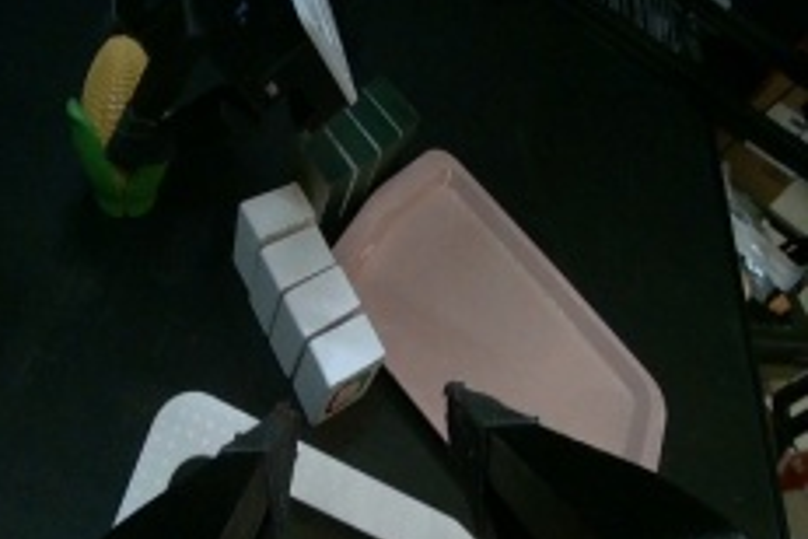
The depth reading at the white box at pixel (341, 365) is 25.2 cm.
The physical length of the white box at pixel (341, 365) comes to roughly 4.7 cm.
